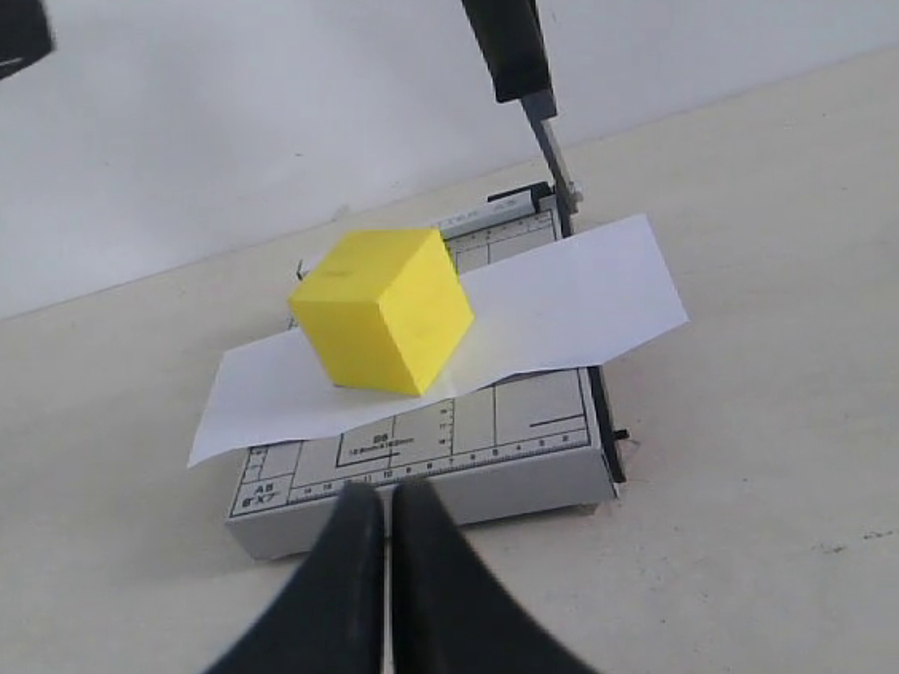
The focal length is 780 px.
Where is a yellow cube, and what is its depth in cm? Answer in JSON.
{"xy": [383, 313], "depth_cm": 35.6}
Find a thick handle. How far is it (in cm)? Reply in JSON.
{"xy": [501, 5], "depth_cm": 26.5}
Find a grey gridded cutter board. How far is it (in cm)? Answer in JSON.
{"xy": [507, 448], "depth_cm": 33.4}
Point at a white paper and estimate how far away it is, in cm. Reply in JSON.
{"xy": [571, 303], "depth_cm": 39.5}
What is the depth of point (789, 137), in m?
0.506
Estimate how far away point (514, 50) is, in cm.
27.6
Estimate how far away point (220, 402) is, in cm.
45.4
